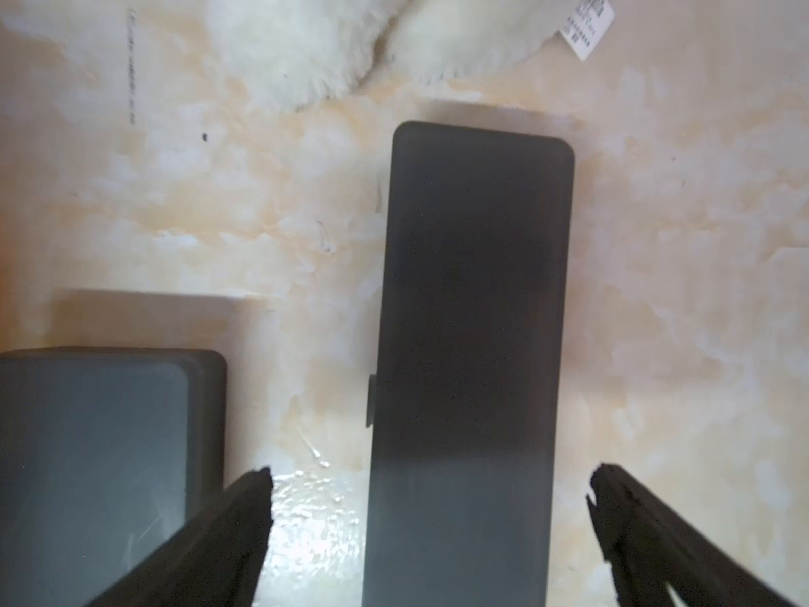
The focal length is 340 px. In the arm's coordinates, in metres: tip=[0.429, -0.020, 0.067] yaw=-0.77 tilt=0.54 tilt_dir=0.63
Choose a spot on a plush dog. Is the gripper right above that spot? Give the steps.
Plush dog: pixel (298, 47)
Spot straight below the gripper: (422, 460)
Gap right in the picture ≈ -0.045 m
Gap up in the picture ≈ 0.132 m
Picture right, in the arm's axes = (cos(yaw), sin(yaw)) = (cos(-0.77), sin(-0.77)) = (0.718, -0.696)
Picture up, in the arm's axes = (-sin(yaw), cos(yaw)) = (0.696, 0.718)
Move = gap right * picture right + gap up * picture up = -0.045 * (0.718, -0.696) + 0.132 * (0.696, 0.718) = (0.060, 0.126) m
Target = tip + move = (0.429, -0.020) + (0.060, 0.126) = (0.489, 0.106) m
Distance to move = sqrt(0.060^2 + 0.126^2) = 0.140 m
Lined up (within 0.02 m)? 0.140 >= 0.02, so no
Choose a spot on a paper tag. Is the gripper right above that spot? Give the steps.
Paper tag: pixel (580, 39)
Spot straight below the gripper: (422, 460)
Gap right in the picture ≈ 0.070 m
Gap up in the picture ≈ 0.164 m
Picture right, in the arm's axes = (cos(yaw), sin(yaw)) = (cos(-0.77), sin(-0.77)) = (0.718, -0.696)
Picture up, in the arm's axes = (-sin(yaw), cos(yaw)) = (0.696, 0.718)
Move = gap right * picture right + gap up * picture up = 0.070 * (0.718, -0.696) + 0.164 * (0.696, 0.718) = (0.164, 0.069) m
Target = tip + move = (0.429, -0.020) + (0.164, 0.069) = (0.593, 0.049) m
Distance to move = sqrt(0.164^2 + 0.069^2) = 0.178 m
Lined up (within 0.02 m)? 0.178 >= 0.02, so no
